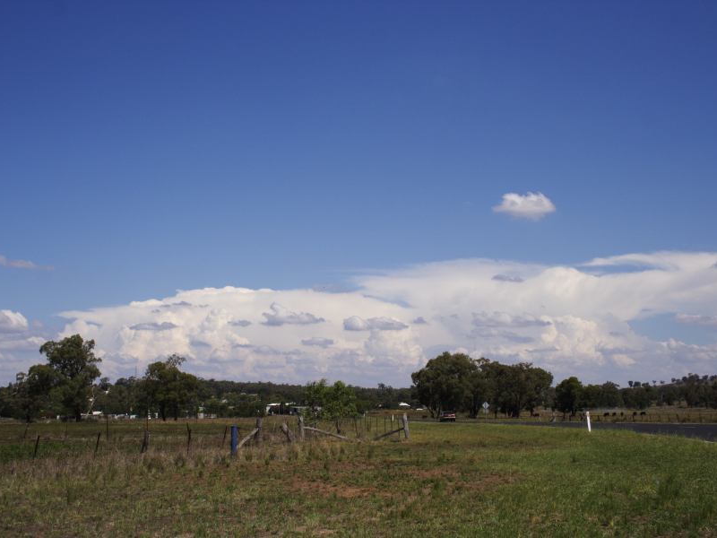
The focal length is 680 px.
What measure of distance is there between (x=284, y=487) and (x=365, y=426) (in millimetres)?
35743

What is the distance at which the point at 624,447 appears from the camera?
28514mm

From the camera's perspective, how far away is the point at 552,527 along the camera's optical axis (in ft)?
44.9

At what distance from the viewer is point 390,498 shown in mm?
18033

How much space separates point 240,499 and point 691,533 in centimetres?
1115

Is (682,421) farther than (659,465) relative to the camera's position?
Yes

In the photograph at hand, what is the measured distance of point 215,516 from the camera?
53.4 ft

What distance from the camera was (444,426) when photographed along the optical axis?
65.2m

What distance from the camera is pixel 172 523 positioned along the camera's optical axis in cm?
1567

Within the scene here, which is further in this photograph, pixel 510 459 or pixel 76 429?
pixel 76 429

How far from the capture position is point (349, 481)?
21.5 m

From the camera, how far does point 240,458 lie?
2795 centimetres

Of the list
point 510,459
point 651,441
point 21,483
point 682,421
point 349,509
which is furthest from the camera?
point 682,421

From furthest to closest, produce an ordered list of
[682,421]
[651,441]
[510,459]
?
[682,421] → [651,441] → [510,459]

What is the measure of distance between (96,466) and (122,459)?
1.53 m

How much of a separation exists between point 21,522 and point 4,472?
8.20 m

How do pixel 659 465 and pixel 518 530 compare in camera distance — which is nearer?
pixel 518 530

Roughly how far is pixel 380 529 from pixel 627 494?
653cm

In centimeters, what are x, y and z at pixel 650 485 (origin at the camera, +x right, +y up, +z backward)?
(756, -561, -1750)

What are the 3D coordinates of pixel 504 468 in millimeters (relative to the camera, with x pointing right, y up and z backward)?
(4924, -6742, -22927)

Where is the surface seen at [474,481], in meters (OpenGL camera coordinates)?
(3.46, -6.35, -20.25)

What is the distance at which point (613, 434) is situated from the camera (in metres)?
38.5

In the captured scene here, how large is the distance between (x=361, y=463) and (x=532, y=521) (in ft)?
43.3
